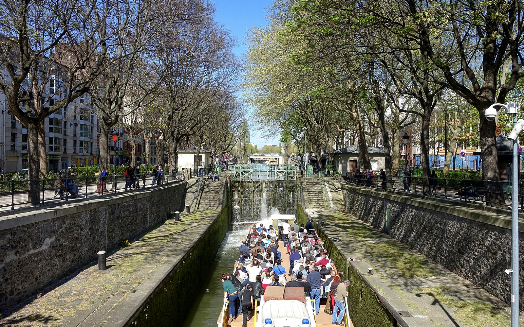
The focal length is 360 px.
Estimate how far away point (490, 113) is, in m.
6.781
